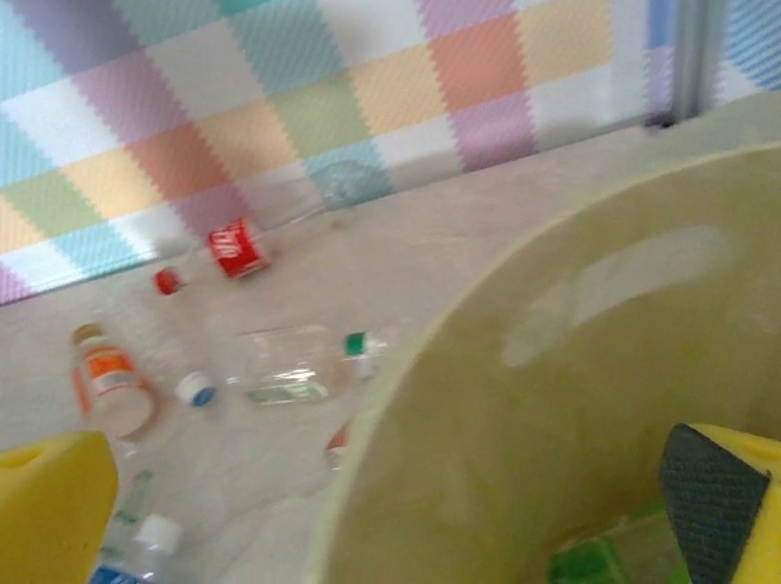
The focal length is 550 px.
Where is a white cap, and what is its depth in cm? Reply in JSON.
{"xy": [159, 534], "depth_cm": 42.0}
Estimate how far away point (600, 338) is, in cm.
20.0
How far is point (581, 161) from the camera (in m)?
0.604
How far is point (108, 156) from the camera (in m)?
0.616
